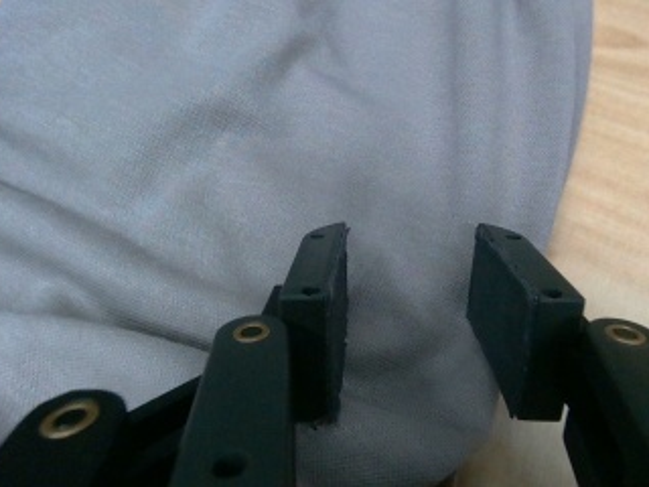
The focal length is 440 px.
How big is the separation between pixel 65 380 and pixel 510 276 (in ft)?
0.290

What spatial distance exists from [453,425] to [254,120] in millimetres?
96

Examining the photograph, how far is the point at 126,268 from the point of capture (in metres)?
0.104

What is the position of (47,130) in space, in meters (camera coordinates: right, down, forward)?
(-0.079, -0.032, 0.133)

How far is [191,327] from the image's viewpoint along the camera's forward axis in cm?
9.7

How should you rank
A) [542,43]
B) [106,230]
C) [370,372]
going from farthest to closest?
[542,43] → [106,230] → [370,372]

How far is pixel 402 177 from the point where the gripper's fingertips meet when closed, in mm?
23

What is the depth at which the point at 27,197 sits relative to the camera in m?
0.120

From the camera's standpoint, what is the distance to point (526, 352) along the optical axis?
0.230ft

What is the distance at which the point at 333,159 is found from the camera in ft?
0.388

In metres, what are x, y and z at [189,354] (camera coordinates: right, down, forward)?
(-0.028, 0.023, 0.094)

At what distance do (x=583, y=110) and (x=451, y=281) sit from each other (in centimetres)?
8.4

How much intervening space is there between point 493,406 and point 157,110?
0.118 m

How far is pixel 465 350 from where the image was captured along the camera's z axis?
0.089 metres

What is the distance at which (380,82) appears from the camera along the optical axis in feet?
0.449

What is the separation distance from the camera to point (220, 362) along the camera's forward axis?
0.064 meters

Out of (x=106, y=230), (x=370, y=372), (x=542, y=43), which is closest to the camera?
(x=370, y=372)

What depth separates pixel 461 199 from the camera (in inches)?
4.16

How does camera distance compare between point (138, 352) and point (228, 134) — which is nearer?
point (138, 352)

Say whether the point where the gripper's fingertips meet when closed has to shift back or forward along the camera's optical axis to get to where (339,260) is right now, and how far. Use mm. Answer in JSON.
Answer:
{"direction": "back", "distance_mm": 26}

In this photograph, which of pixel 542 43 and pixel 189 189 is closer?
pixel 189 189

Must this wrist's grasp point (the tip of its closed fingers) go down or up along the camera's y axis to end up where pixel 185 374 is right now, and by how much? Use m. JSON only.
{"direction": "down", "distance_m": 0.020}

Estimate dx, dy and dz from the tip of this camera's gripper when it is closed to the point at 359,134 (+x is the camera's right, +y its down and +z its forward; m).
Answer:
(-0.010, -0.036, 0.011)

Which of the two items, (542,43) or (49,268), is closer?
(49,268)

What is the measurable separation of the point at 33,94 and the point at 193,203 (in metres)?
0.074

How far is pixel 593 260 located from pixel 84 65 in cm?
16.7

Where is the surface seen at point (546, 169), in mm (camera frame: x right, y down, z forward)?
(65, -22, 123)
